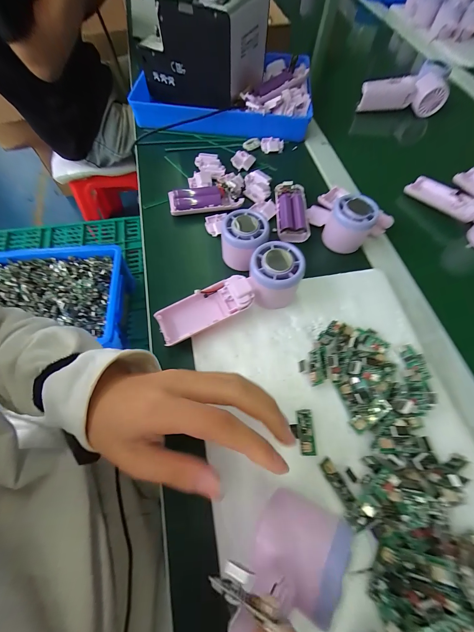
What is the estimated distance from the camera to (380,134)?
0.568 meters

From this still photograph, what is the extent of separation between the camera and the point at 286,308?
305 millimetres

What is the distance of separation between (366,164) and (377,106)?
0.115 m

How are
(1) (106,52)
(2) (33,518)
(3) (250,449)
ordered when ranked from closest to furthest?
(3) (250,449) → (2) (33,518) → (1) (106,52)

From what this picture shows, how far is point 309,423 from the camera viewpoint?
0.804 ft

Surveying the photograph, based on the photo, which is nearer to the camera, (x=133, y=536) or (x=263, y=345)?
(x=263, y=345)

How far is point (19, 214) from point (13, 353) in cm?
171.4

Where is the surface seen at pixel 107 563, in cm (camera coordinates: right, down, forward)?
(-14.7, 28.2, 29.8)

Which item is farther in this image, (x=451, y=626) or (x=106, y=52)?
(x=106, y=52)

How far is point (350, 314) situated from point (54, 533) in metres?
0.395

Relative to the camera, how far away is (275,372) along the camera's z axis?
10.73 inches

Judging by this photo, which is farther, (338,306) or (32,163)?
(32,163)

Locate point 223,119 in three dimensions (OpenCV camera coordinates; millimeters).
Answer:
(-23, -331, 440)

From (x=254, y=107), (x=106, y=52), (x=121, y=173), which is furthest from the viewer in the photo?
(x=121, y=173)

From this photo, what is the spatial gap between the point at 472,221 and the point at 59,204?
1717 mm

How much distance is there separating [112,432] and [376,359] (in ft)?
0.823

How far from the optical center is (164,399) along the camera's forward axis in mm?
169

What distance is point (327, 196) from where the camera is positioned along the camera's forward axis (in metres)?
0.394

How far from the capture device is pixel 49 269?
0.603m

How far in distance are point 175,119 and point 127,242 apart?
0.416 m

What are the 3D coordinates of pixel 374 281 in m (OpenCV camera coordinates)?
(0.172, -0.043, 0.328)

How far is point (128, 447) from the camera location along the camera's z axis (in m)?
0.174

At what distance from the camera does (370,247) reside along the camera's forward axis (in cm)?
35.5
